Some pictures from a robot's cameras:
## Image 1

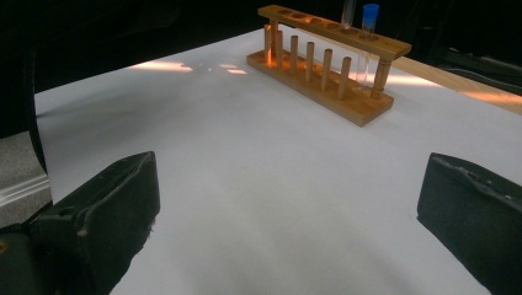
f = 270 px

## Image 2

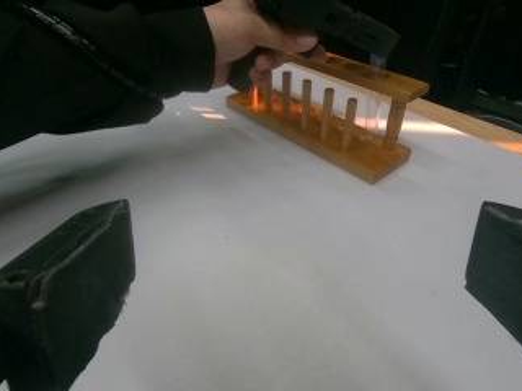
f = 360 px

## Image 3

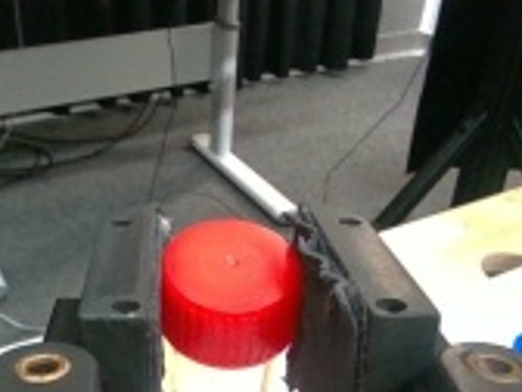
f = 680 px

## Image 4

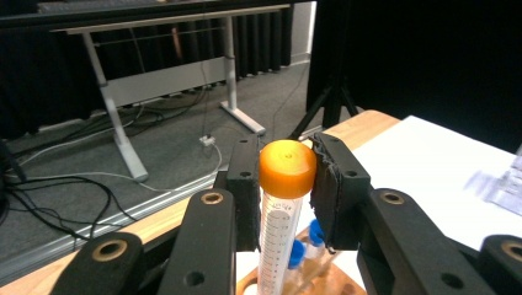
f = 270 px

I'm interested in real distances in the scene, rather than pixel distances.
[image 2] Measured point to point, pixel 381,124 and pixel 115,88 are 309 mm apart.
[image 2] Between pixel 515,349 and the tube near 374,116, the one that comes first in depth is pixel 515,349.
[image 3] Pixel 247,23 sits 2377 mm from the camera.
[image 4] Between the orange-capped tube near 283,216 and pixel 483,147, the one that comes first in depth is the orange-capped tube near 283,216.
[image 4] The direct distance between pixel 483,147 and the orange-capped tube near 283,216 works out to 578 mm.
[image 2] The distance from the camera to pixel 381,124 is 444 mm.
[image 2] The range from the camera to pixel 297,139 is 403 mm.
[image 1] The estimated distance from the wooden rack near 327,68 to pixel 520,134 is 237 mm.
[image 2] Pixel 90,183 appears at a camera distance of 354 mm.
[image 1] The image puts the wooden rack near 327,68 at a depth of 344 mm.
